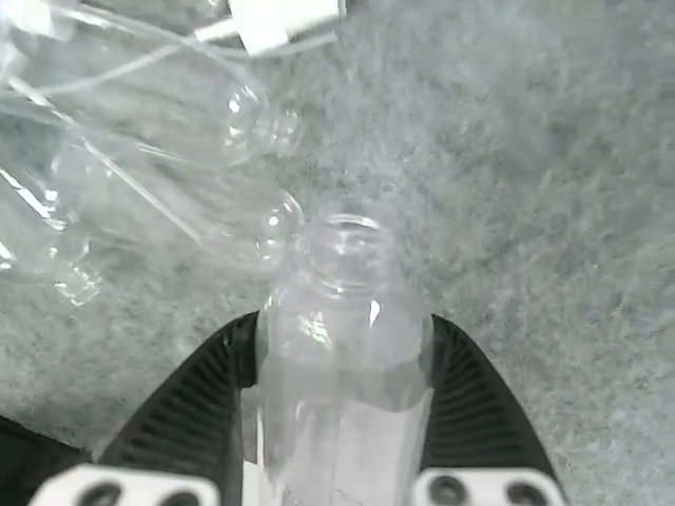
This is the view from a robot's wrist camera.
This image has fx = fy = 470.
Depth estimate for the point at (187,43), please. The camera is 0.199 m from the point at (187,43).
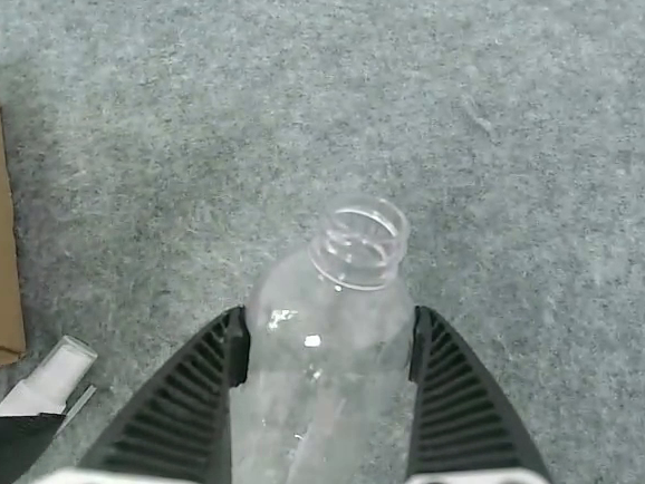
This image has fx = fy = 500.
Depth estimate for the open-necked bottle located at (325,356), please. The camera is 0.130 m from the open-necked bottle located at (325,356).
